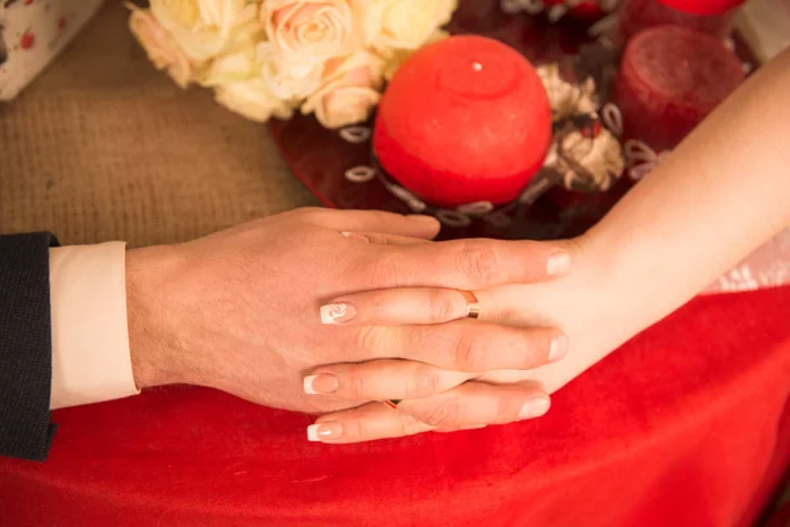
The red round candle at <464, 123> is how far from the camera?
51.1 cm
Given point <557, 48> and the white shirt cuff, return the one farther from the camera.
point <557, 48>
What's the z-distance of point <128, 339> from the camera?
48.1 cm
